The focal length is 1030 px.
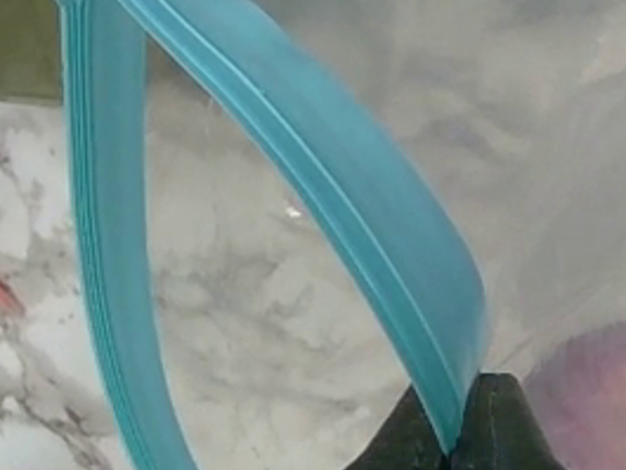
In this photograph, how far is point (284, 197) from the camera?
51.4cm

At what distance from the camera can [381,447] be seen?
0.362 ft

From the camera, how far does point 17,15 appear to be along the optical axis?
42.1 cm

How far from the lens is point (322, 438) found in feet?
1.626

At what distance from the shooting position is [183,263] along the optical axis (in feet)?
1.818

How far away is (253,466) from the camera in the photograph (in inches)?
20.51

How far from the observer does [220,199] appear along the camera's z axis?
0.540 m
